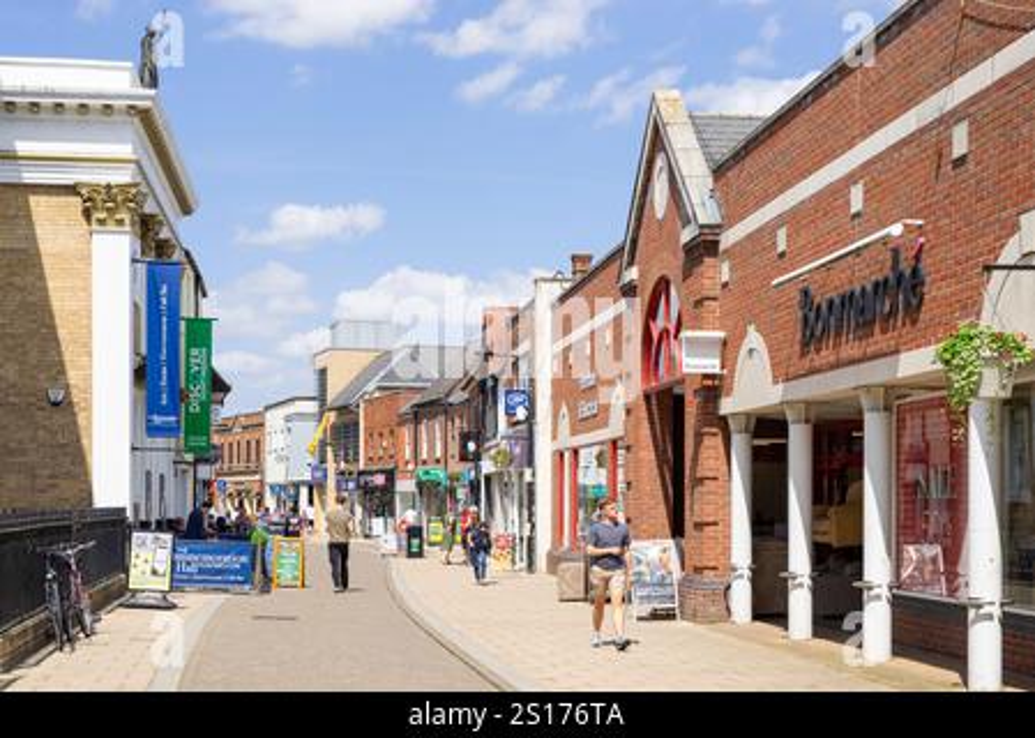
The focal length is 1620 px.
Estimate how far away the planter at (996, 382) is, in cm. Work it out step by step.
Opposite edges: (1000, 366), (993, 399)
Actual size ~ 26.7 cm
Size in pixels = sqrt((1000 - 993)**2 + (399 - 366)**2) = 34 px
Distance = focal length * actual size / size in pixels = 1620 * 26.7 / 34 = 1272.2 cm
